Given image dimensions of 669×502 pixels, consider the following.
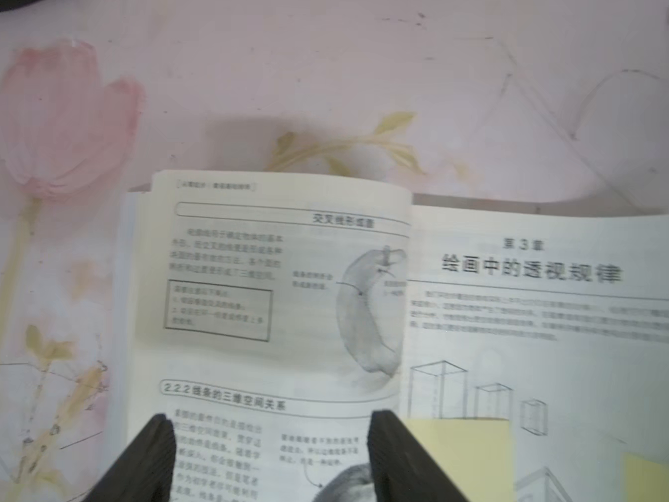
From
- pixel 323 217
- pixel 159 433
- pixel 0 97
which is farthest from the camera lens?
pixel 0 97

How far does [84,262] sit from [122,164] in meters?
0.068

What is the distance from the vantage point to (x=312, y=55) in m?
0.224

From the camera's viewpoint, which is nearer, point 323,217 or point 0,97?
point 323,217

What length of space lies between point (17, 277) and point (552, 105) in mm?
374

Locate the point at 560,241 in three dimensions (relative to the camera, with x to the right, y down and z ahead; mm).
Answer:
(131, -6, 227)

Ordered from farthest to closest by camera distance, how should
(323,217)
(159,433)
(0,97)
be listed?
(0,97) > (323,217) > (159,433)

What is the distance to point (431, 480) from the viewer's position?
7.7 centimetres

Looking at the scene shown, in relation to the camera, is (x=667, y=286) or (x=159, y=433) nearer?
(x=159, y=433)

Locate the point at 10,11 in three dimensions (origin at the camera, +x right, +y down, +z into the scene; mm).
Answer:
(-231, -161, 197)

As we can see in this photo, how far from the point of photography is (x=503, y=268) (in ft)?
0.718

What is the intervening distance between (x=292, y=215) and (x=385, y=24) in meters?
0.150

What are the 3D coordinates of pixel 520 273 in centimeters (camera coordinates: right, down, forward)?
(10.6, 1.2, 21.9)

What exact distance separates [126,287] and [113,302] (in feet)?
0.043

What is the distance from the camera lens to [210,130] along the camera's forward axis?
21.5cm

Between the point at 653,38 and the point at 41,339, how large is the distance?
1.451ft

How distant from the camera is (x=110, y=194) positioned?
0.205 metres

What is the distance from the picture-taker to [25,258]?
19.7 centimetres

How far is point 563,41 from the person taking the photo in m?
0.243

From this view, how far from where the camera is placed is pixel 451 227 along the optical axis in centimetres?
22.6

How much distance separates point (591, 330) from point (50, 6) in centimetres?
39.9

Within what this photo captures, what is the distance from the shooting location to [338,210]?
172mm

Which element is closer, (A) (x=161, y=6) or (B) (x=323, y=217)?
(B) (x=323, y=217)
